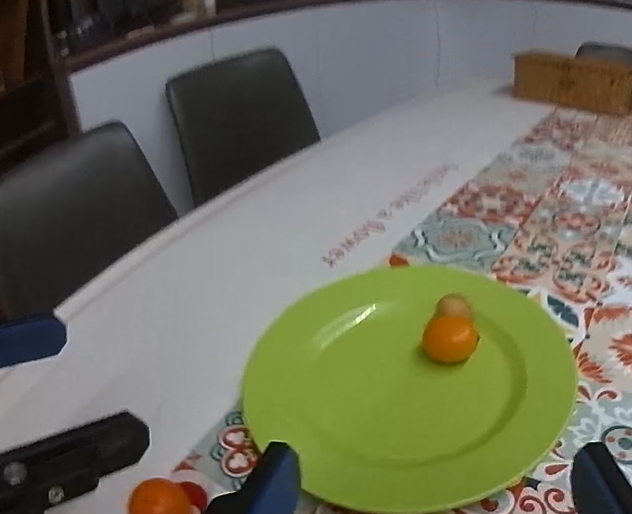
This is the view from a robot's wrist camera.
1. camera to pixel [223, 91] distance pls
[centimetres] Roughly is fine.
I'd estimate 108cm.
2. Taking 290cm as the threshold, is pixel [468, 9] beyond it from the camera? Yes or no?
No.
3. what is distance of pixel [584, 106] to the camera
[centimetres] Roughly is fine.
It's about 81cm away.
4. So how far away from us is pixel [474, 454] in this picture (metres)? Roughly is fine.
That's 0.23m.
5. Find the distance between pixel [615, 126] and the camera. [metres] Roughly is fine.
0.72m from the camera.
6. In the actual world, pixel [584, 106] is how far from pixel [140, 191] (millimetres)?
They're about 882mm apart.
